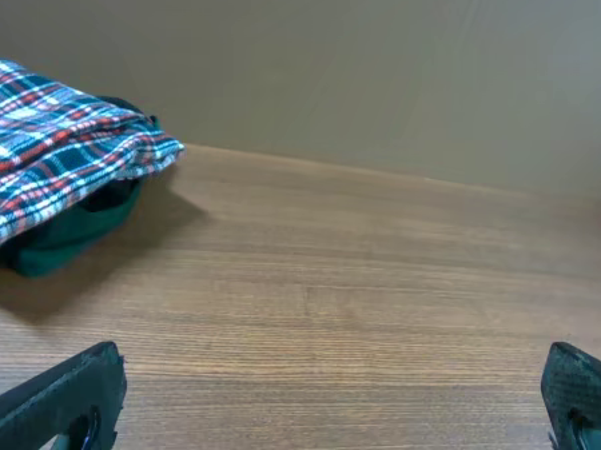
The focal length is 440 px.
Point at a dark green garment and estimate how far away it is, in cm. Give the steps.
Location: (76, 230)
Edge pixels: (11, 268), (140, 193)
Span in the image = √((140 - 11)² + (268 - 193)²) = 149 px
Real span ≈ 11.8 cm
Depth = focal length × real span / span in the image = 440 × 11.8 / 149 = 34.8 cm
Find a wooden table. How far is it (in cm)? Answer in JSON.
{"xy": [377, 305], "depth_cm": 38.6}
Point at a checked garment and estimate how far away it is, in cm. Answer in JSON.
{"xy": [18, 130], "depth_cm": 37.7}
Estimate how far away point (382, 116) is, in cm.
61.2
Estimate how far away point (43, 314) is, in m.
0.30
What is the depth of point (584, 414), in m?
0.08
